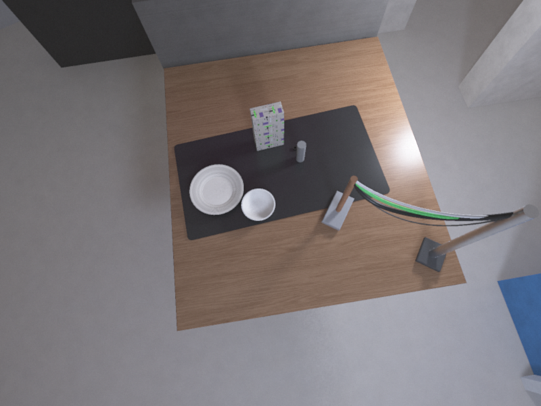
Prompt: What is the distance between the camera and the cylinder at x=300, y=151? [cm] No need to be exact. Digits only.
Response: 93

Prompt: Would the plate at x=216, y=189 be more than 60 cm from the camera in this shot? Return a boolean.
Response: true

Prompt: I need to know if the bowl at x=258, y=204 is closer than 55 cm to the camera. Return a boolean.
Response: false

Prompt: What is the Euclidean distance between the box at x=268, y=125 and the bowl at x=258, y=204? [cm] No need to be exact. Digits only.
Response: 23

